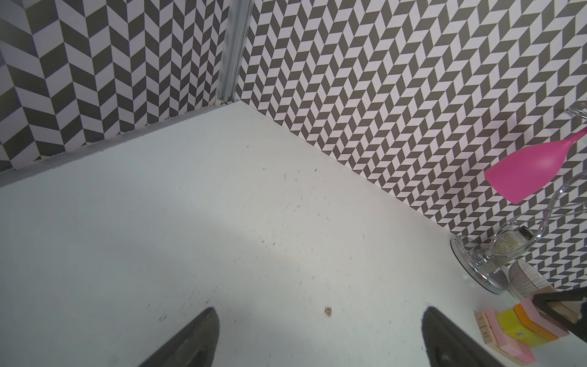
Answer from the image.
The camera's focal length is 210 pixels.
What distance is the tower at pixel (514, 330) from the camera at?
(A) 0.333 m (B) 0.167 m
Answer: A
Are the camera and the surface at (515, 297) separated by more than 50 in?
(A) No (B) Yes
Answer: A
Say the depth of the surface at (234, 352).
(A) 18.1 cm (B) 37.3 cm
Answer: A
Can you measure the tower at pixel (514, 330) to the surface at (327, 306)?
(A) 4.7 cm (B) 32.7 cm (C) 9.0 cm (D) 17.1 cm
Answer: B
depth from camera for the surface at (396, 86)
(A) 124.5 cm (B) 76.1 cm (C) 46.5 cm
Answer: C
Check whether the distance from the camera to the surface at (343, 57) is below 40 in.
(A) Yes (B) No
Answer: A
